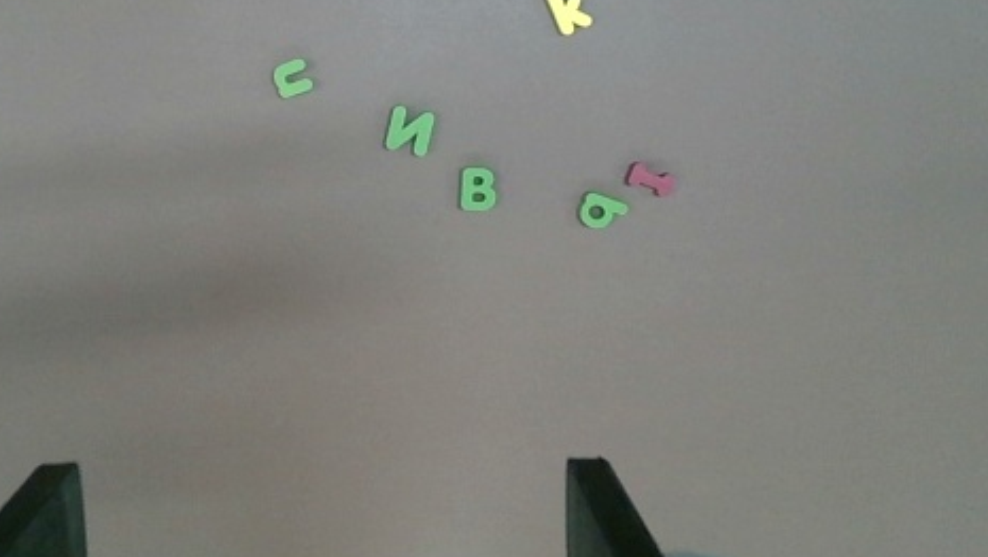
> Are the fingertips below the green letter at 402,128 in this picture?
yes
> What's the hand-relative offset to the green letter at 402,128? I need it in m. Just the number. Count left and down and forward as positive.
-0.031, -0.042, 0.431
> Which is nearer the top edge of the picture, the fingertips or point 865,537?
the fingertips
